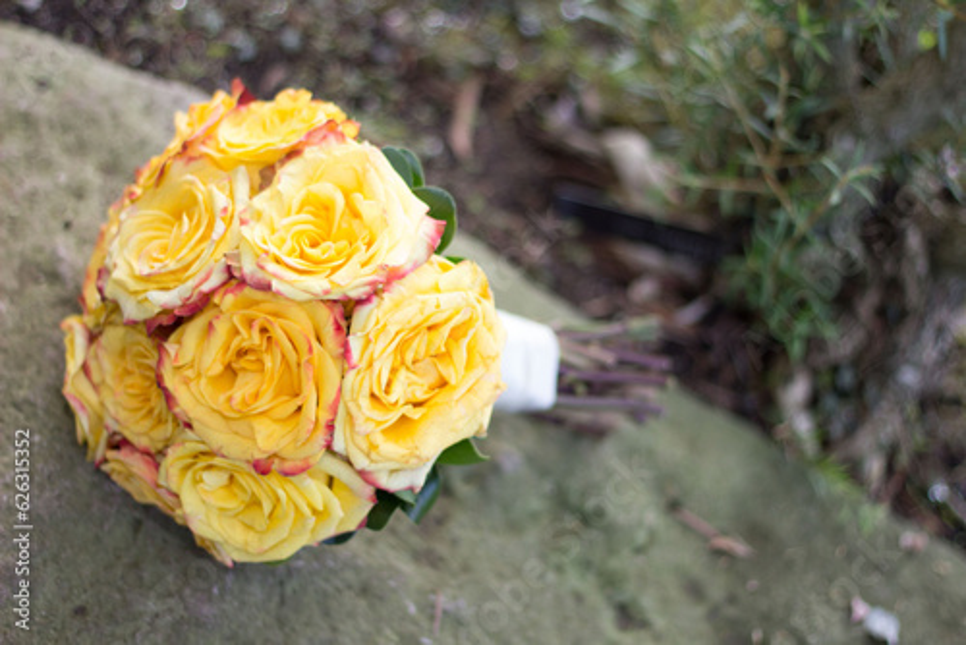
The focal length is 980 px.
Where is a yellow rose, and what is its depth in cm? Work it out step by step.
Location: (420, 373)
Edges: (373, 481), (466, 261)
Apparent size = √((466 - 373)² + (481 - 261)²) = 239 px
Real size ≈ 9.7 cm
Depth = focal length · real size / apparent size = 980 · 9.7 / 239 = 39.8 cm
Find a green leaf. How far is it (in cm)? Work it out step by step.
Location: (439, 211)
Edges: (429, 186), (451, 240)
Apparent size = √((451 - 429)² + (240 - 186)²) = 58 px
Real size ≈ 2.6 cm
Depth = focal length · real size / apparent size = 980 · 2.6 / 58 = 43.9 cm
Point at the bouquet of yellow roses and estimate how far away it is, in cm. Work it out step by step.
Location: (279, 331)
Edges: (267, 103), (290, 555)
Apparent size = √((290 - 267)² + (555 - 103)²) = 453 px
Real size ≈ 18.6 cm
Depth = focal length · real size / apparent size = 980 · 18.6 / 453 = 40.2 cm
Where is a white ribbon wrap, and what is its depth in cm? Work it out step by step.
Location: (528, 365)
Edges: (526, 319), (530, 410)
Apparent size = √((530 - 526)² + (410 - 319)²) = 91 px
Real size ≈ 5.1 cm
Depth = focal length · real size / apparent size = 980 · 5.1 / 91 = 54.9 cm
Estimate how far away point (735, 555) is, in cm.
65.6
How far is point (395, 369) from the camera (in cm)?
39.4
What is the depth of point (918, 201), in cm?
67.8
